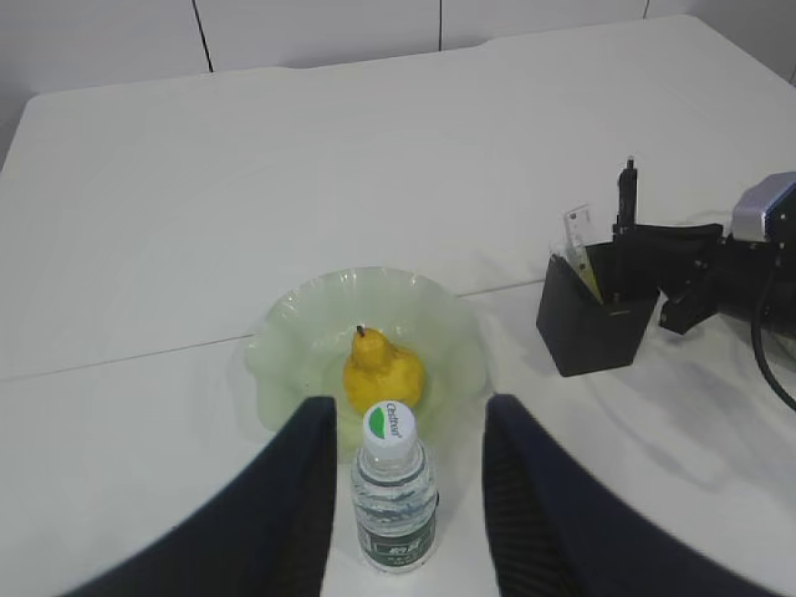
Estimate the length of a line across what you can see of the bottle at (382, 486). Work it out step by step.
Actual size ~ 5.3 cm
Endpoints: (352, 486), (434, 486)
Size in pixels = 434 - 352 = 82 px
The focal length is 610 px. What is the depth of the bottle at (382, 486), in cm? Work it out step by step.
Distance = focal length * actual size / size in pixels = 610 * 5.3 / 82 = 39.4 cm
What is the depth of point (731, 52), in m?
1.054
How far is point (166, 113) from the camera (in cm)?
96.0
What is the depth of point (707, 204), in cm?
77.4
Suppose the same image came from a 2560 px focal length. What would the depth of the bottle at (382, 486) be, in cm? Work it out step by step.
Distance = focal length * actual size / size in pixels = 2560 * 5.3 / 82 = 165.5 cm
